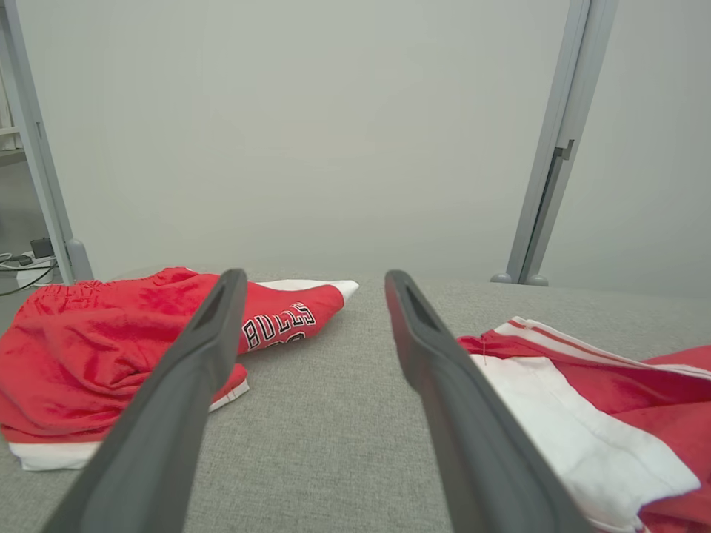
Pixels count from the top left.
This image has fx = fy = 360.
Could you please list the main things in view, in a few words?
Two garments, gripper fingers, grey surface, pale panels, metal posts, cables
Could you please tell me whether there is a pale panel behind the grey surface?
Yes, there is a pale panel behind the grey surface.
From where this photo was taken, how far away is point 127,320? In metres, please.
0.233 m
Taking point 286,420 as the closer one, how much farther is point 557,94? In metres, please.
0.359 m
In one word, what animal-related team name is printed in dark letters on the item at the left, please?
Bulls
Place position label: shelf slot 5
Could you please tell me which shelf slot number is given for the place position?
The place position is shelf slot 5.
Is it point 160,188 or point 689,47 that's farther from the camera?
point 160,188
